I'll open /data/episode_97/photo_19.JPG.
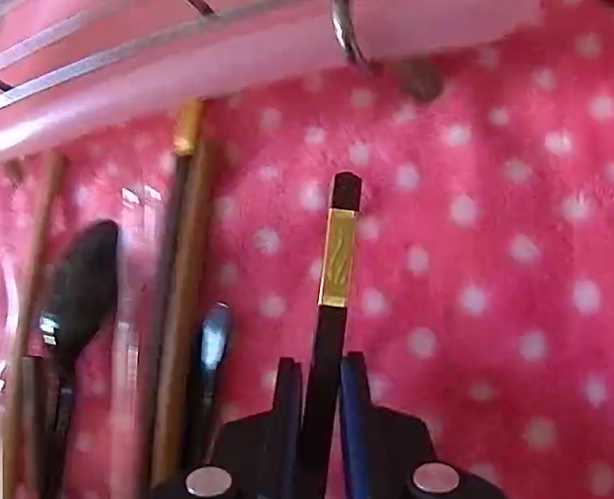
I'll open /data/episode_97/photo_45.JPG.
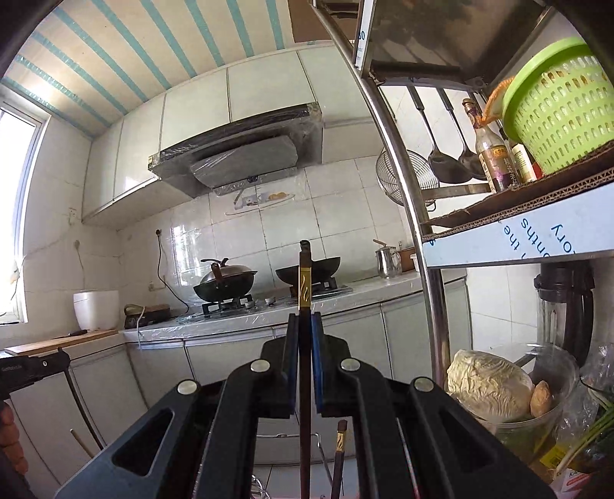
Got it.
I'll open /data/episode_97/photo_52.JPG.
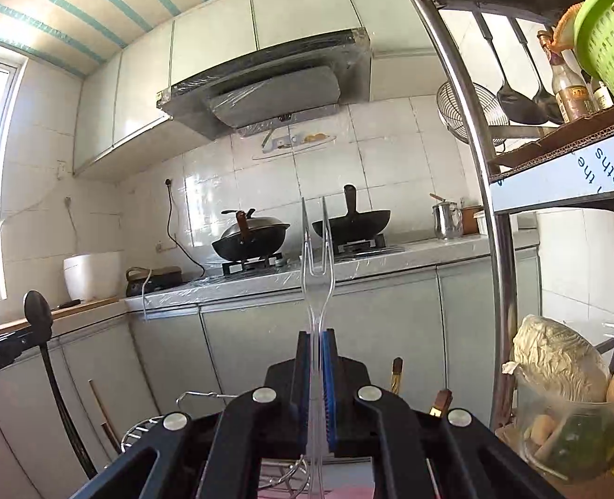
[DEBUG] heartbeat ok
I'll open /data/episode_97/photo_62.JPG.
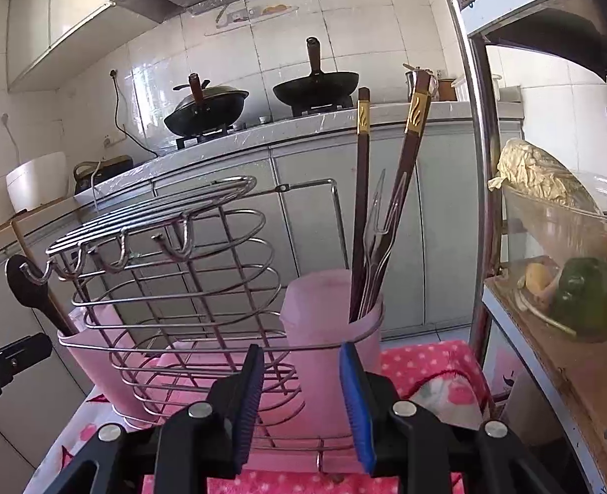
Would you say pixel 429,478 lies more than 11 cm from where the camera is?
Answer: no
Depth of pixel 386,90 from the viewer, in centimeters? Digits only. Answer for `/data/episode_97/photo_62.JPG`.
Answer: 123.0
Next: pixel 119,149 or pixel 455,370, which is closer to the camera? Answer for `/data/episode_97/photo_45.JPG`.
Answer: pixel 455,370
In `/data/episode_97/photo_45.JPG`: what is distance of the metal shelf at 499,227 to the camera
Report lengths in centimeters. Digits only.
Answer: 16.5
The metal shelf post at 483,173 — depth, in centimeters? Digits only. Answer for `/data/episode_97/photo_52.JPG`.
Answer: 34.5
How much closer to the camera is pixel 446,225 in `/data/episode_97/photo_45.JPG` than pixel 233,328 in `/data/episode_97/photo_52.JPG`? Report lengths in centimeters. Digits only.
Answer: 65.3
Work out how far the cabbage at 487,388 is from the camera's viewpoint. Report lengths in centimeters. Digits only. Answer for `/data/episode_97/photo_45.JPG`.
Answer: 23.2
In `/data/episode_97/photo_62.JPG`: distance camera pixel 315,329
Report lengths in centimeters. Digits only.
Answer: 15.7
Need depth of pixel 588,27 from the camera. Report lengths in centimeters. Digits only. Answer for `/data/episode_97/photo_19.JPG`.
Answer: 13.9
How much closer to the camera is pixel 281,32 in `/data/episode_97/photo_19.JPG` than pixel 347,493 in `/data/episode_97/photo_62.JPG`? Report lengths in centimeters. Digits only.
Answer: 4.9
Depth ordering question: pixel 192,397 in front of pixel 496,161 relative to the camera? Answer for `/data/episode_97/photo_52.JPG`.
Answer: no
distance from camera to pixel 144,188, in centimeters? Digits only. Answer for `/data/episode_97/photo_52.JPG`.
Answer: 162.6
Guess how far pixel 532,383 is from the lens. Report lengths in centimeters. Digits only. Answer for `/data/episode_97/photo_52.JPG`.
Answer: 25.1
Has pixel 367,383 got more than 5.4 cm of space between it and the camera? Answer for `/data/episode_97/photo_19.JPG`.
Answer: yes
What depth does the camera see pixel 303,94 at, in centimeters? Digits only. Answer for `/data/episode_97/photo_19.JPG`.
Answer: 17.8
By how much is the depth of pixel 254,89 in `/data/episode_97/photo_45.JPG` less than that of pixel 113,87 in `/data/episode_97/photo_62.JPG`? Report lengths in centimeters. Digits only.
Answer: 21.5
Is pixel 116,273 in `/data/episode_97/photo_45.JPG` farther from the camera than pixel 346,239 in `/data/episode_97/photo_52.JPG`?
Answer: yes
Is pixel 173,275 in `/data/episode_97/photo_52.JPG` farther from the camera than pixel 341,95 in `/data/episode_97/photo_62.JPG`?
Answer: yes
